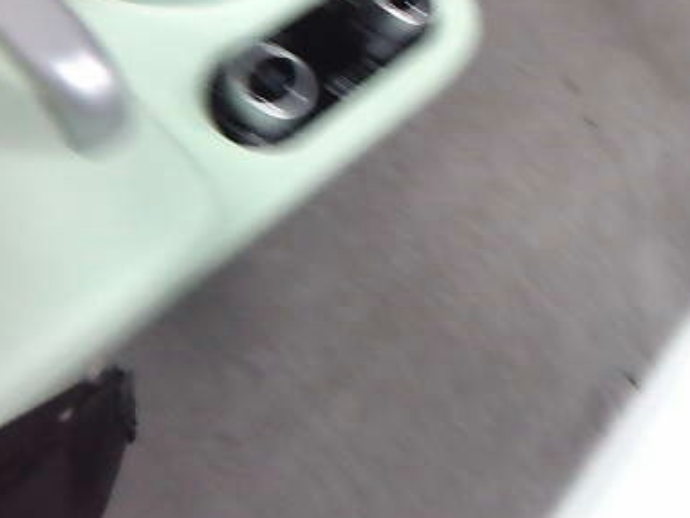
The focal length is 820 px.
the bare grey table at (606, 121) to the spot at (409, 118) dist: 0.132 metres
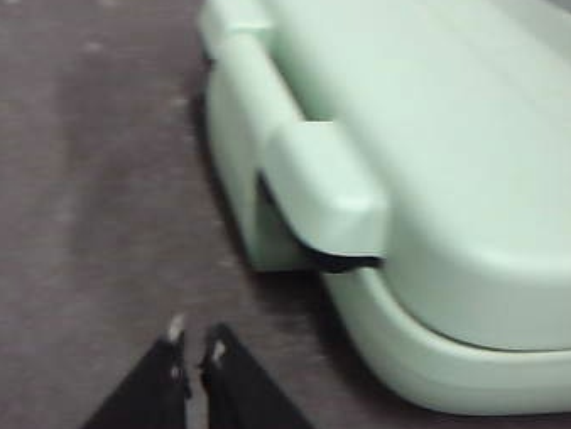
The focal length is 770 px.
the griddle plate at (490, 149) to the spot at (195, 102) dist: 0.207 metres
